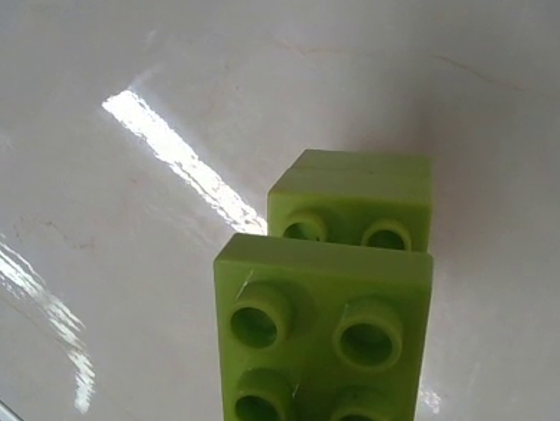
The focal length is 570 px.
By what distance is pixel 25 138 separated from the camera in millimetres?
214

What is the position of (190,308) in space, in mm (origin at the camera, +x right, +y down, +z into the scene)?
(-36, 39, 221)

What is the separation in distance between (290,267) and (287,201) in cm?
3.0

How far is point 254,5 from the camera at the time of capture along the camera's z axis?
0.18 metres

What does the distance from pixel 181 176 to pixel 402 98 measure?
0.08m

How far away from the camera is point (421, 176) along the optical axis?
131 mm

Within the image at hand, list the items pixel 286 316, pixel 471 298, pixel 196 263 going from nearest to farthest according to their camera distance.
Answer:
1. pixel 286 316
2. pixel 471 298
3. pixel 196 263

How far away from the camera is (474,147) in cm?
17.4

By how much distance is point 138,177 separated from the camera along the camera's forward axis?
0.21m

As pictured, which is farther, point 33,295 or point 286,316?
point 33,295

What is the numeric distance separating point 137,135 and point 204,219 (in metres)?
0.04

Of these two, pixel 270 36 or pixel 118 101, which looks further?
pixel 118 101

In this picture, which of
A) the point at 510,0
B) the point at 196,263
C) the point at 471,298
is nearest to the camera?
the point at 510,0

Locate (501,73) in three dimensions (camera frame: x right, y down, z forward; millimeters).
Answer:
(63, -39, 165)

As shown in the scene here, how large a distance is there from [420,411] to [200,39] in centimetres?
15.4

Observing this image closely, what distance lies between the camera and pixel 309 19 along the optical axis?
0.17 m

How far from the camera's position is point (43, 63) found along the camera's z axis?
0.20 metres

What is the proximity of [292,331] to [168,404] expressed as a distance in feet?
0.58

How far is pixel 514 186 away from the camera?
0.571 ft

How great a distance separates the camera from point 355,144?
7.19 inches

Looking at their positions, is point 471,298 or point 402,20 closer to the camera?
point 402,20

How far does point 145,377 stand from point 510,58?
185 millimetres

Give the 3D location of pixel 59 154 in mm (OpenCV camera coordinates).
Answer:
(-83, -21, 212)
